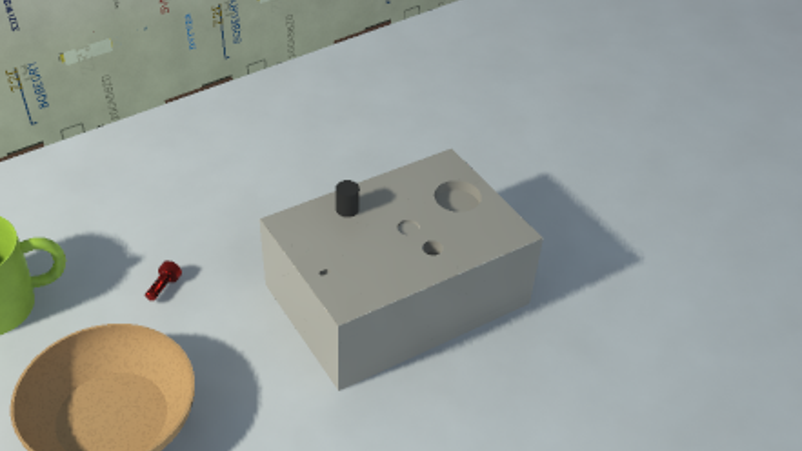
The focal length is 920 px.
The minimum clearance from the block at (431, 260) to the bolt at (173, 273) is 7.1 cm.
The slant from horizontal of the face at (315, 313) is 89 degrees.
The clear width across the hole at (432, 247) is 1.6 cm.
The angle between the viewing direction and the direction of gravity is 47 degrees.
